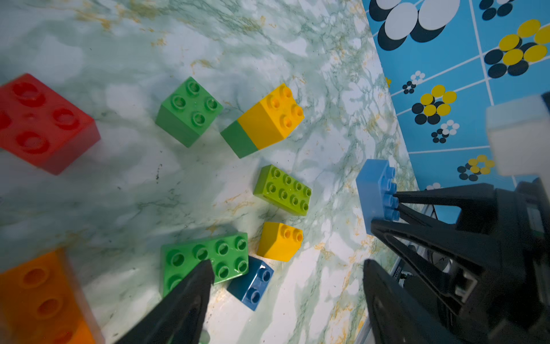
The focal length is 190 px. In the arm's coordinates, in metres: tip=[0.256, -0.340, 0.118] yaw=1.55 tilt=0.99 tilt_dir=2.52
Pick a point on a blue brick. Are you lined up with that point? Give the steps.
Blue brick: at (377, 189)
Spot straight below the gripper: (219, 253)
Offset right in the picture: about 0.088 m
Offset up in the picture: about 0.045 m
Picture right, in the arm's axes = (cos(yaw), sin(yaw)) = (cos(1.55), sin(1.55)) = (0.021, 1.000)
Picture up, in the arm's axes = (-sin(yaw), cos(yaw)) = (-1.000, 0.021)
Move = offset right * picture right + offset up * picture up = 0.088 * (0.021, 1.000) + 0.045 * (-1.000, 0.021) = (-0.043, 0.089) m
New position = tip + move = (0.256, -0.340) + (-0.043, 0.089) = (0.213, -0.251) m
Length of the move = sqrt((-0.043)^2 + 0.089^2) = 0.099 m
Lined up (within 0.02 m)? 0.099 >= 0.02, so no
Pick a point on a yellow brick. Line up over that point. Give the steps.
Yellow brick: at (281, 239)
Spot straight below the gripper: (219, 253)
Offset right in the picture: about 0.057 m
Offset up in the picture: about 0.007 m
Picture right, in the arm's axes = (cos(yaw), sin(yaw)) = (cos(1.55), sin(1.55)) = (0.021, 1.000)
Picture up, in the arm's axes = (-sin(yaw), cos(yaw)) = (-1.000, 0.021)
Move = offset right * picture right + offset up * picture up = 0.057 * (0.021, 1.000) + 0.007 * (-1.000, 0.021) = (-0.006, 0.057) m
New position = tip + move = (0.256, -0.340) + (-0.006, 0.057) = (0.250, -0.283) m
Length of the move = sqrt((-0.006)^2 + 0.057^2) = 0.057 m
Lined up already (within 0.02 m)? 0.057 >= 0.02, so no
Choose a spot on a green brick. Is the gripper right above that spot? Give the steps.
Green brick: at (279, 189)
Spot straight below the gripper: (219, 253)
Offset right in the picture: about 0.061 m
Offset up in the picture: about 0.053 m
Picture right, in the arm's axes = (cos(yaw), sin(yaw)) = (cos(1.55), sin(1.55)) = (0.021, 1.000)
Picture up, in the arm's axes = (-sin(yaw), cos(yaw)) = (-1.000, 0.021)
Move = offset right * picture right + offset up * picture up = 0.061 * (0.021, 1.000) + 0.053 * (-1.000, 0.021) = (-0.052, 0.062) m
New position = tip + move = (0.256, -0.340) + (-0.052, 0.062) = (0.204, -0.278) m
Length of the move = sqrt((-0.052)^2 + 0.062^2) = 0.081 m
Lined up (within 0.02 m)? 0.081 >= 0.02, so no
